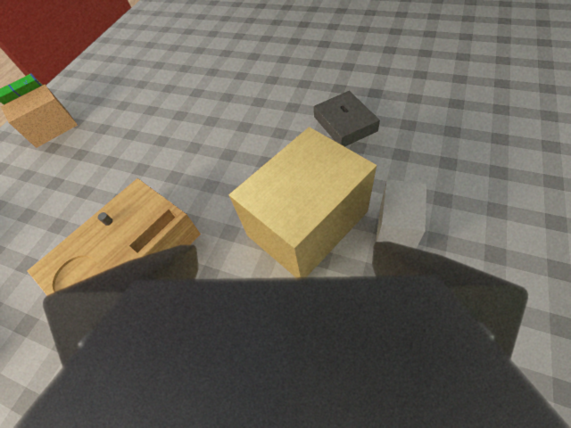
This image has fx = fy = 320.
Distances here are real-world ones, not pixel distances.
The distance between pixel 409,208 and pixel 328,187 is 7 cm.
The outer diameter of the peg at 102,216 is 1 cm.
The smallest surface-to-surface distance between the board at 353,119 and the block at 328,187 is 5 cm.
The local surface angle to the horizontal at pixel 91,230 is 0°.
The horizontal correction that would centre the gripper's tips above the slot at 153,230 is 16 cm.
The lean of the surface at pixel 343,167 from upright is 90°.
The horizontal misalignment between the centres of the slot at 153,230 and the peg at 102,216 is 5 cm.
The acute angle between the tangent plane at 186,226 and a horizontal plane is 90°.
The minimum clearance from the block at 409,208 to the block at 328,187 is 1 cm.
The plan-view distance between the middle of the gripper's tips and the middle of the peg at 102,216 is 21 cm.
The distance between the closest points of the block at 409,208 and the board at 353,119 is 9 cm.
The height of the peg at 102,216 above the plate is 1 cm.
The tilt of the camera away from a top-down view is 33°.
